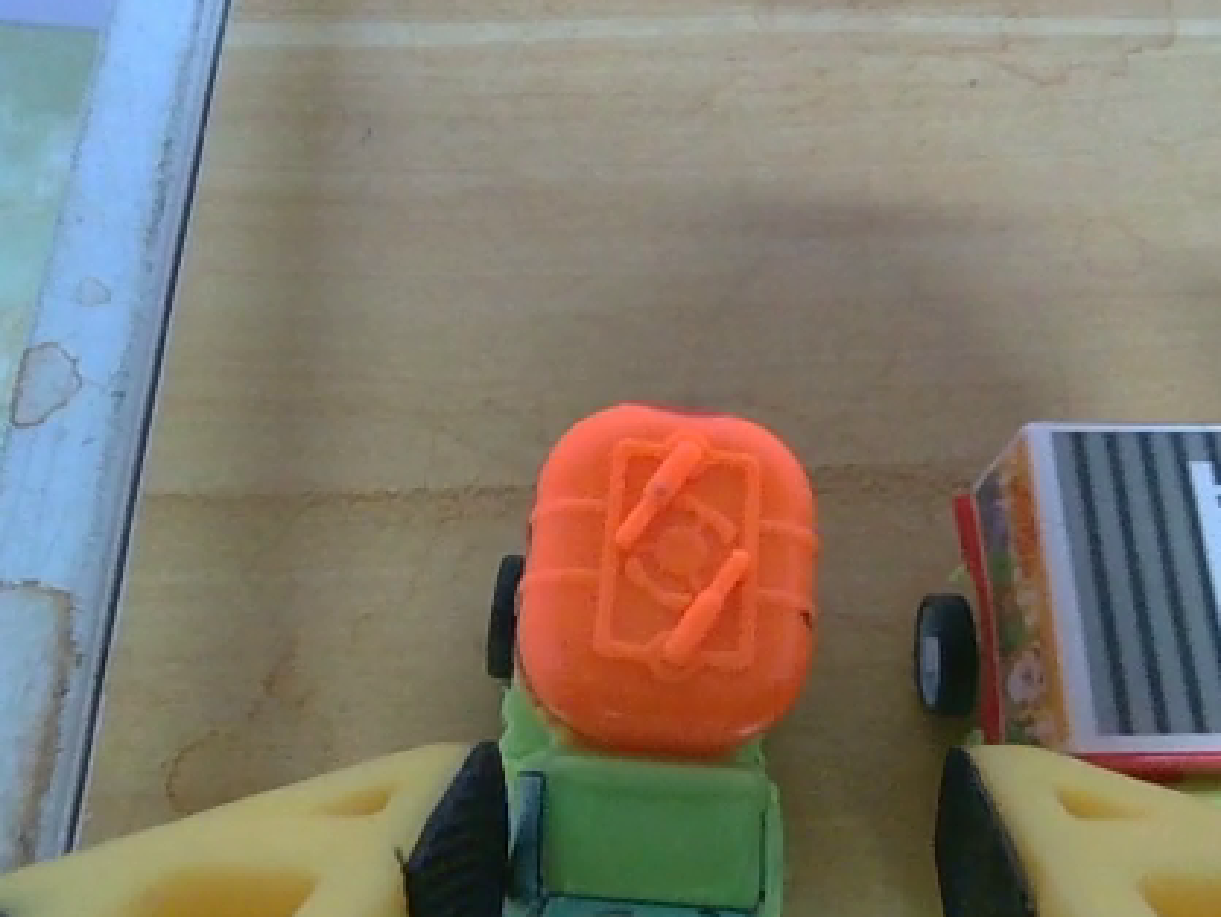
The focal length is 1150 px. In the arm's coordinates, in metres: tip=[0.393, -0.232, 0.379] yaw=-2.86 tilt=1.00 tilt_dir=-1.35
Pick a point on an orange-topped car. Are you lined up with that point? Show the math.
Orange-topped car: pixel (649, 641)
Going straight down, the gripper lands at: (725, 730)
Error right in the picture ≈ -0.006 m
Error up in the picture ≈ 0.007 m
Picture right, in the arm's axes = (cos(yaw), sin(yaw)) = (cos(-2.86), sin(-2.86)) = (-0.961, -0.278)
Picture up, in the arm's axes = (-sin(yaw), cos(yaw)) = (0.278, -0.961)
Move = error right × picture right + error up × picture up = -0.006 × (-0.961, -0.278) + 0.007 × (0.278, -0.961) = (0.008, -0.005) m
Target = tip + move = (0.393, -0.232) + (0.008, -0.005) = (0.401, -0.237) m
Length of the move = √(0.008² + (-0.005)²) = 0.009 m
Lined up (within 0.02 m)? 0.009 < 0.02, so yes
